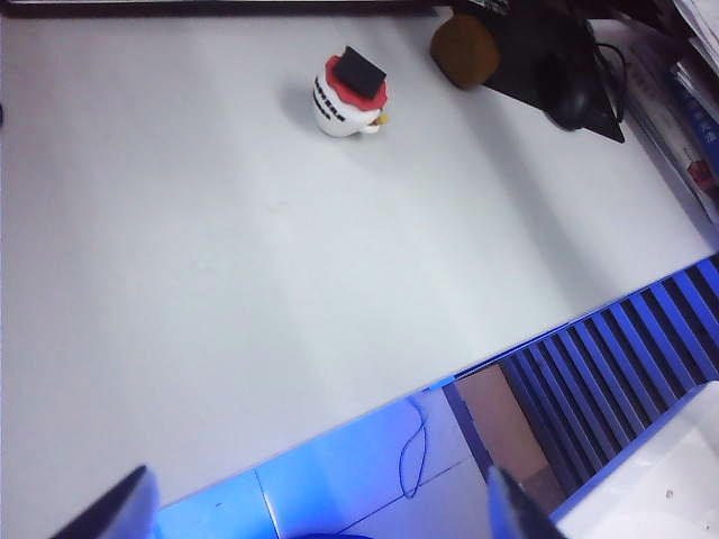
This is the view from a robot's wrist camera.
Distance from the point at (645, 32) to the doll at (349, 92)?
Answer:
57.1 cm.
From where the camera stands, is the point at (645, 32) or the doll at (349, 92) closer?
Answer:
The doll at (349, 92).
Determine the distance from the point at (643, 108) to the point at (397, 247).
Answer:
52.5 cm.
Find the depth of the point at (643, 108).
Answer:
70.7 cm.
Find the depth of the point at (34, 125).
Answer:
29.1 cm.
